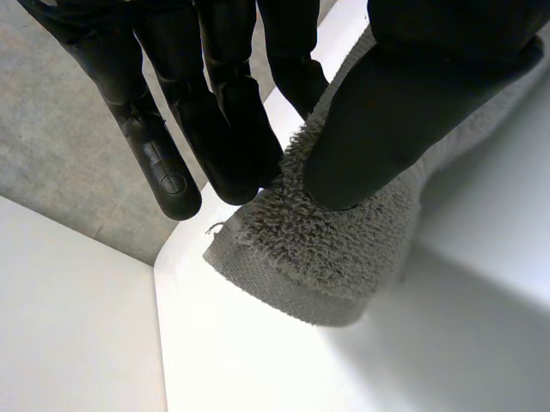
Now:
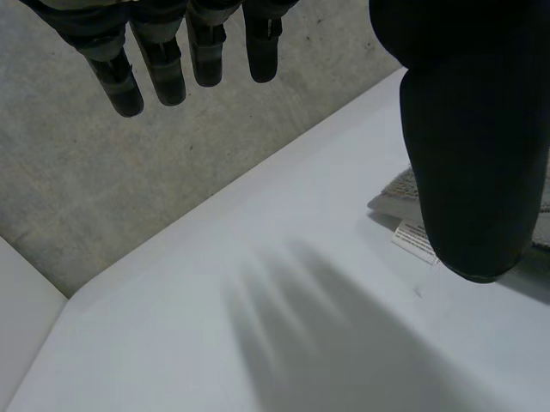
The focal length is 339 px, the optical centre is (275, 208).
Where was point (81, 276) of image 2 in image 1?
[154, 247]
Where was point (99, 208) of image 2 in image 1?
[146, 189]
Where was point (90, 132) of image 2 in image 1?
[116, 130]
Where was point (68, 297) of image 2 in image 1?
[152, 265]
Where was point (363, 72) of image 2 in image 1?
out of view
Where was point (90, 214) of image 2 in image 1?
[142, 196]
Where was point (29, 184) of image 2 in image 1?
[88, 189]
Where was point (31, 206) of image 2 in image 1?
[96, 205]
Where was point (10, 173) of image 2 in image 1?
[71, 185]
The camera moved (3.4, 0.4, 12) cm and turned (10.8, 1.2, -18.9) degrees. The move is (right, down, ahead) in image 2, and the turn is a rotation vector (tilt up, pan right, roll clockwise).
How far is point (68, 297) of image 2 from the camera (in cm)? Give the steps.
In image 1: (152, 265)
Lens distortion: small
With the camera's turn undone = (152, 265) rotated by (-10.8, -1.2, 18.9) degrees = (116, 286)
Disparity in x = 116 - 68 = 48 px
Pixels from centre = 116 - 275 = -159 px
Depth = (focal length · move right - pixels from centre · move ahead) / disparity = (339 · 3.4 - (-159) · 12) / 48 = (1152.6 - (-1908)) / 48 = 3060.6 / 48 = 63.8 cm
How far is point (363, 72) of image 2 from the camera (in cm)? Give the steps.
In image 1: out of view, so can't triangulate
Depth by eye ≈ 70.4 cm
